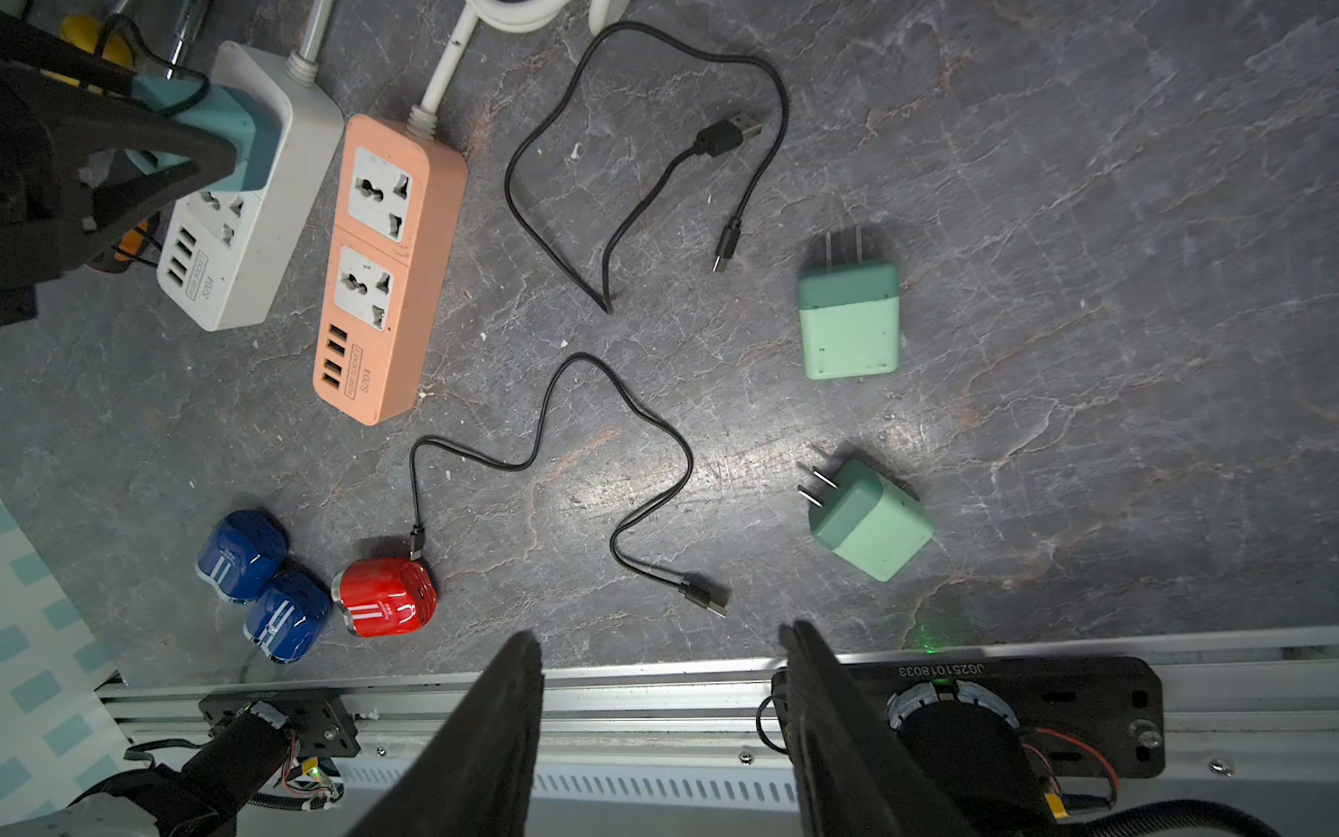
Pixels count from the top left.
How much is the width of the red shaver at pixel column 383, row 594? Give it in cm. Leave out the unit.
7.0
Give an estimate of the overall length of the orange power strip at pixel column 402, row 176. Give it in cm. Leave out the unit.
15.8
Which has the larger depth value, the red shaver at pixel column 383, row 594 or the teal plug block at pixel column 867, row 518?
red shaver
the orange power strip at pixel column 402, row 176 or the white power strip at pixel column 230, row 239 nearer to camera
orange power strip
